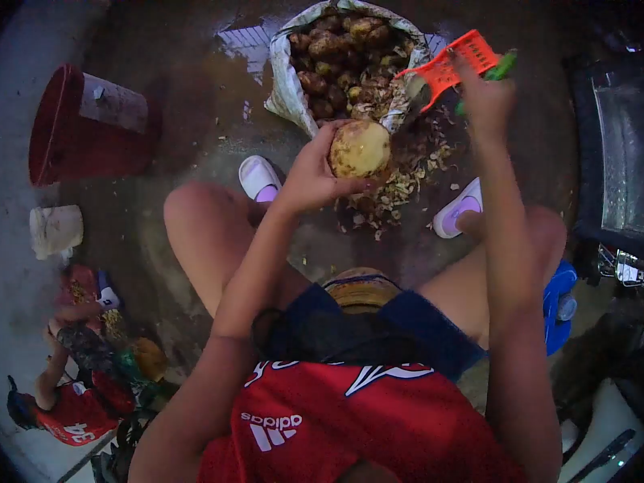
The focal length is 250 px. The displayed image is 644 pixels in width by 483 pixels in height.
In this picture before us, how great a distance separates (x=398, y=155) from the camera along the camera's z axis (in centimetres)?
70.4

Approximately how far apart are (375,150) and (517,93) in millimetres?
201

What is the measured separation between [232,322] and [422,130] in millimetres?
727

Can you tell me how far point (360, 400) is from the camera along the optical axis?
0.189m

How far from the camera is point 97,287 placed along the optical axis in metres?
0.934

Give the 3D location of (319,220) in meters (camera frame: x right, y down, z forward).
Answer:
(-0.009, -0.067, 0.784)

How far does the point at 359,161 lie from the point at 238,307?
0.229m

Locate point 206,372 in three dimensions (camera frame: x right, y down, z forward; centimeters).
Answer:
(-13.1, 14.8, 23.2)

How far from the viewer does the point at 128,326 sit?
1026 mm

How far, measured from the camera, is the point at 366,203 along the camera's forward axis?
74.8cm

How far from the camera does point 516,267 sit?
0.714ft

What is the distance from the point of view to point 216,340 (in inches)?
10.88

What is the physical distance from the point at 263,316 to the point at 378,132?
0.281m

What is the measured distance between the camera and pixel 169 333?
102.9cm

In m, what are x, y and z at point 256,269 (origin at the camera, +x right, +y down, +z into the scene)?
(-0.080, 0.035, 0.299)

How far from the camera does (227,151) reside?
30.63 inches
